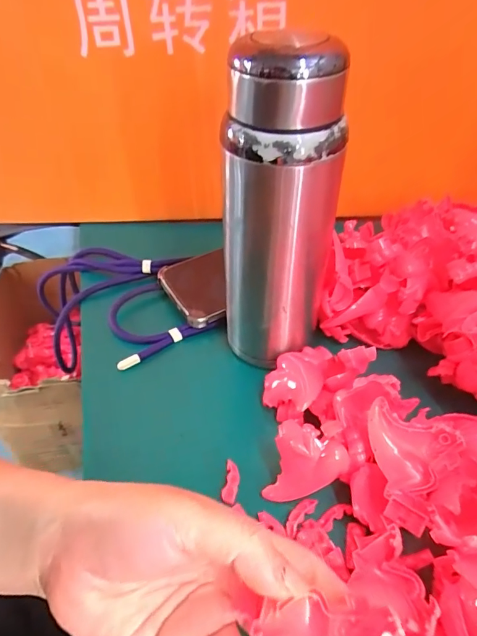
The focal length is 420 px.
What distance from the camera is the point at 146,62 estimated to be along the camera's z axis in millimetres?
417

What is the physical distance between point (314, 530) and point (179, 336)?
0.660ft

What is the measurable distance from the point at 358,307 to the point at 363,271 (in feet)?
0.140

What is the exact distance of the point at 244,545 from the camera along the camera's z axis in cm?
17.0

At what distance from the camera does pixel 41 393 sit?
2.669 ft

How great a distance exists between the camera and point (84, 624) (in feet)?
0.620

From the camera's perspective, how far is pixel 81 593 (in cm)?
18.7

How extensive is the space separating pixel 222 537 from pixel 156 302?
305 mm

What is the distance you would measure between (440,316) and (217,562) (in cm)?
25.4

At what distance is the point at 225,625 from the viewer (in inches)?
7.67

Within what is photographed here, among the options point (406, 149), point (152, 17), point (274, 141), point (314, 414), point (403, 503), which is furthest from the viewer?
point (406, 149)

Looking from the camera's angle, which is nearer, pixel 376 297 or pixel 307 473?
pixel 307 473

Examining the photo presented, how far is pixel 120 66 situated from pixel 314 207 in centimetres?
28.4

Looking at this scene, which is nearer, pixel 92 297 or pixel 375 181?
pixel 92 297

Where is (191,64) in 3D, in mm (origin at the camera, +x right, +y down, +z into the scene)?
(-47, -258, 430)

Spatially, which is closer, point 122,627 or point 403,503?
point 122,627

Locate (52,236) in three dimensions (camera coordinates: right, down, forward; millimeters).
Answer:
(-459, -201, 1046)

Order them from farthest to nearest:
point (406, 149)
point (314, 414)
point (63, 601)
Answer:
point (406, 149) > point (314, 414) > point (63, 601)

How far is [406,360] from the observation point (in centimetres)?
39.2

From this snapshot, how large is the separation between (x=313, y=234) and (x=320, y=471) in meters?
0.161

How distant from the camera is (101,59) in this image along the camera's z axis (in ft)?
1.366

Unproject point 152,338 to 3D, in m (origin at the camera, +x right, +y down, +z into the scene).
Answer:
(-0.079, 0.019, 0.392)

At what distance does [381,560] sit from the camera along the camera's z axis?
253mm
